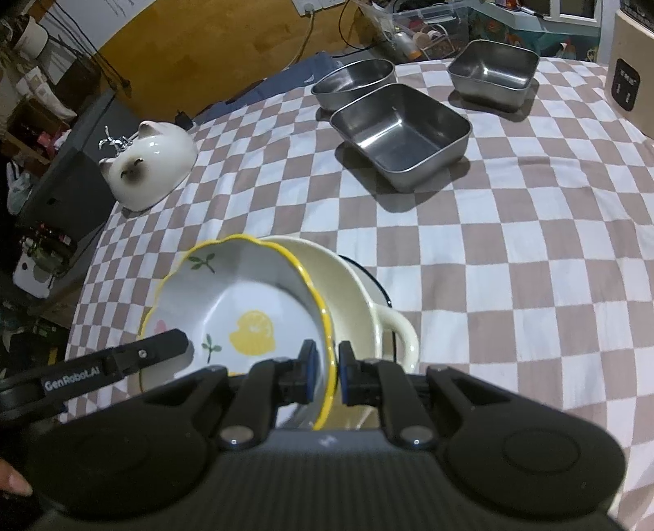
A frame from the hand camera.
Of the cat-shaped ceramic cover near 151,163 and the loop handle near 409,338, the one nearer the lens is the loop handle.
The distance between the camera and the point at 87,295 comes out to 437 millimeters.
From the lens, the point at 356,289 is about 174 millimeters away.
The point at 516,190 lies at roughly 243 millimeters from the camera.
The point at 440,382 has a depth from the camera of 78 millimeters.
